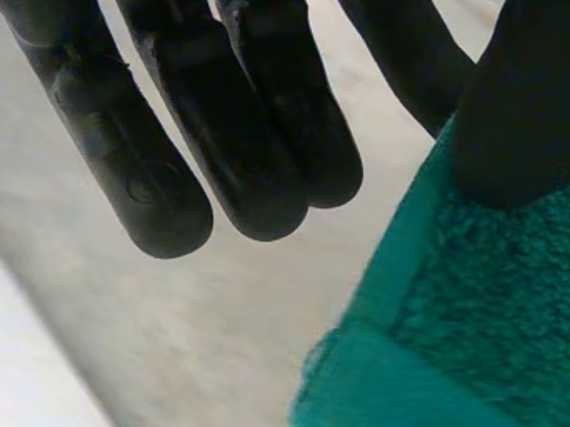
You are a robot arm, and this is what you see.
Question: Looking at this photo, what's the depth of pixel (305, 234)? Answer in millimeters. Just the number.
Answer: 641

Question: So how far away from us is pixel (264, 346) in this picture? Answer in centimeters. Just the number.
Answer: 63.0

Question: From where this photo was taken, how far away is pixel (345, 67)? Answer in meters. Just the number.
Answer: 0.670

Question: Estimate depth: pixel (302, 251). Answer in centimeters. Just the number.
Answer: 63.9

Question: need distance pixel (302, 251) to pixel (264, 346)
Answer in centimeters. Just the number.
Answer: 9.9

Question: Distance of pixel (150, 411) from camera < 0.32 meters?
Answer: No.

